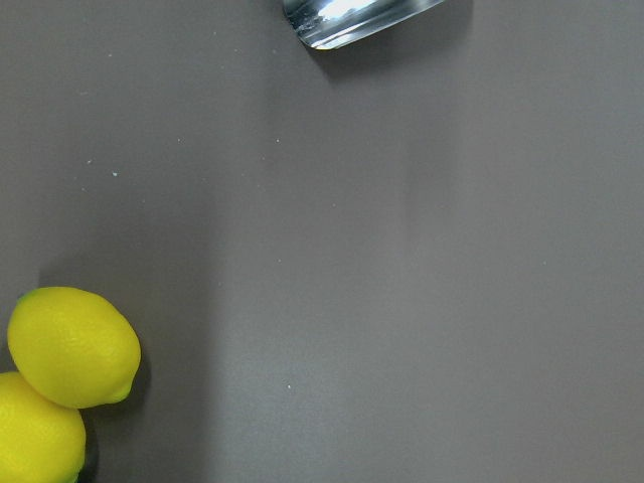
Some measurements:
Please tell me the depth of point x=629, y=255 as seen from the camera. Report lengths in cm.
34.5 cm.

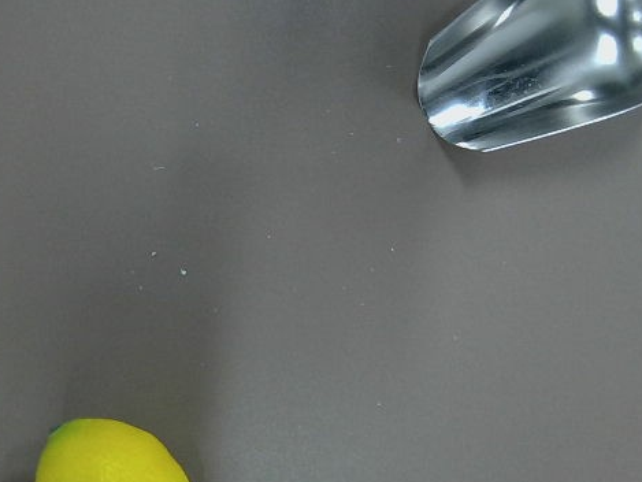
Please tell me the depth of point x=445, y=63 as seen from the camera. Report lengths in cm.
34.2 cm.

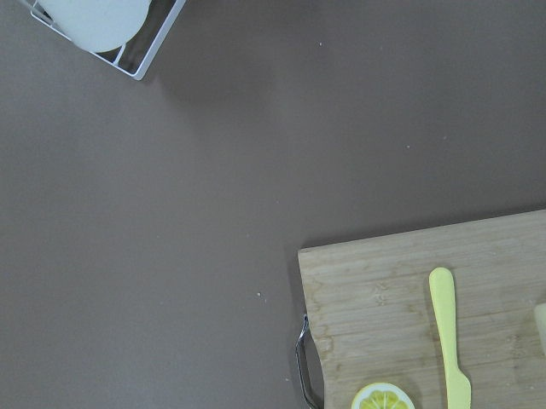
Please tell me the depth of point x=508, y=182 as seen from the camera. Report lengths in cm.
38.3 cm.

